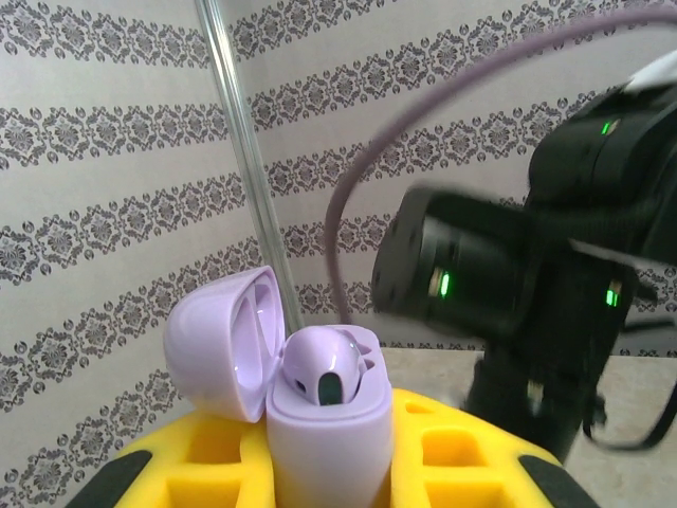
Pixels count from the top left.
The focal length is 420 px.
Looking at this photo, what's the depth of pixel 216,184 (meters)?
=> 0.792 m
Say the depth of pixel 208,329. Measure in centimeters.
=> 6.2 cm
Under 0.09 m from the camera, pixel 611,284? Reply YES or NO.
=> NO
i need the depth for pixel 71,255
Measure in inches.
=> 21.8 in
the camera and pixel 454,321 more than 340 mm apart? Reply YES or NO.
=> NO
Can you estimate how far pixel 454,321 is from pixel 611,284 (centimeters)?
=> 7.6 cm
